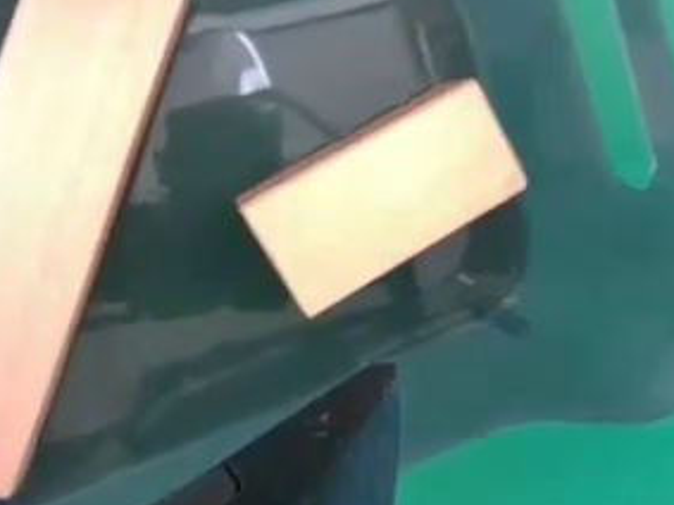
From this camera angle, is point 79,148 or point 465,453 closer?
point 79,148

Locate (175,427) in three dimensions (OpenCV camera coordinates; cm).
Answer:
(-4.1, 4.6, 21.2)

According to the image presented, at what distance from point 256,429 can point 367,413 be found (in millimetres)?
135

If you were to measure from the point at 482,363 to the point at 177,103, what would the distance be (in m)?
0.11

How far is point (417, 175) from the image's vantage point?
17.5 centimetres

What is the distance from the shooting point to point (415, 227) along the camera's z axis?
17.6cm

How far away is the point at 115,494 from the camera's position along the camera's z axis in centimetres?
21.2

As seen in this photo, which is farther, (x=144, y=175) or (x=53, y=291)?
(x=144, y=175)

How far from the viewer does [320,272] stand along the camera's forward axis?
17.5 centimetres

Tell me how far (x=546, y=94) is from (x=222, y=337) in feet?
0.36

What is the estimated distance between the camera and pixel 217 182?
0.20m

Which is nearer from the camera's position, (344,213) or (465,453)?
(344,213)

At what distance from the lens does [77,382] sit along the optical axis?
207mm

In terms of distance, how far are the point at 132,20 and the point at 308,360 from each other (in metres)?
0.10

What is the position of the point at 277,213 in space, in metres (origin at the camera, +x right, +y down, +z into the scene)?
(-0.012, -0.008, 0.172)

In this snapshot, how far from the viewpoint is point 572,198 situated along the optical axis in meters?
0.22

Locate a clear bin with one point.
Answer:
[653,315]

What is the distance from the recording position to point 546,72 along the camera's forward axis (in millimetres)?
212
